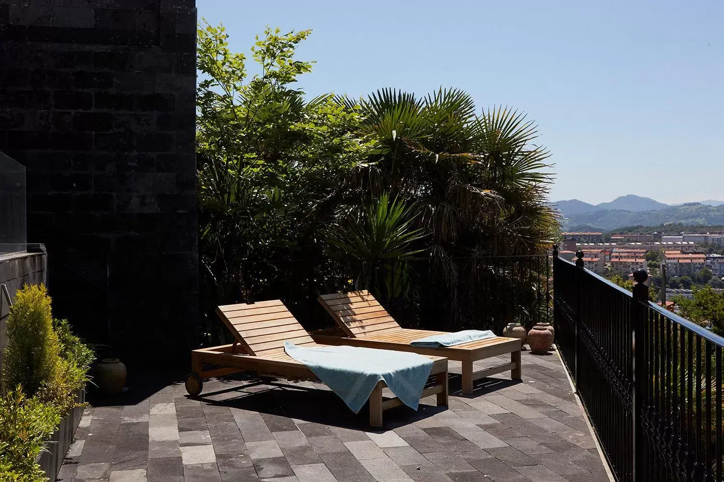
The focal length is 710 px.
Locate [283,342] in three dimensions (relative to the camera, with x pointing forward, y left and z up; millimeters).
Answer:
(7031, 772, -1004)

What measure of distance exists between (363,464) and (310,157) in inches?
241

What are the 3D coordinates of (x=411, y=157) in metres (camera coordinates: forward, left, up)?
(10.89, -0.75, 1.27)

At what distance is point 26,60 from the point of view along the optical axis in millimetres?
7926

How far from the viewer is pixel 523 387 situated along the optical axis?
278 inches

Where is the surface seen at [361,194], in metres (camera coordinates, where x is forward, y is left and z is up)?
(10.73, 0.00, 0.71)

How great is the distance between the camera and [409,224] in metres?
10.5

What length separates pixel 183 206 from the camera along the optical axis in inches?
327

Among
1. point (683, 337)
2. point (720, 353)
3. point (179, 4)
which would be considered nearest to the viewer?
point (720, 353)

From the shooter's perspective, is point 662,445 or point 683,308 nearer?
point 662,445

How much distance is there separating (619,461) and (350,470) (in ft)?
5.34

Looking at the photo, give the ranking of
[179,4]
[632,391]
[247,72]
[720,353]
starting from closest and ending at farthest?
[720,353] < [632,391] < [179,4] < [247,72]

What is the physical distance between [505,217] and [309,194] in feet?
10.2

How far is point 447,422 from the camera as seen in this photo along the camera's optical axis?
5.77 meters

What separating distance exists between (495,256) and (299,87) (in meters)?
3.75

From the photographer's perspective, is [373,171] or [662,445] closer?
[662,445]

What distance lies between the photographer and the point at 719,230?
65.2m

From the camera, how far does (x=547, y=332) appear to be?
347 inches

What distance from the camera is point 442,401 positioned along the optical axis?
251 inches

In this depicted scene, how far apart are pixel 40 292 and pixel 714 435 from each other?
3.99 metres

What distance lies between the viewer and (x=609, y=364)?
14.7 feet

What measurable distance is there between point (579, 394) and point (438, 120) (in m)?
5.51

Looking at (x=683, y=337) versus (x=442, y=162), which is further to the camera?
(x=442, y=162)
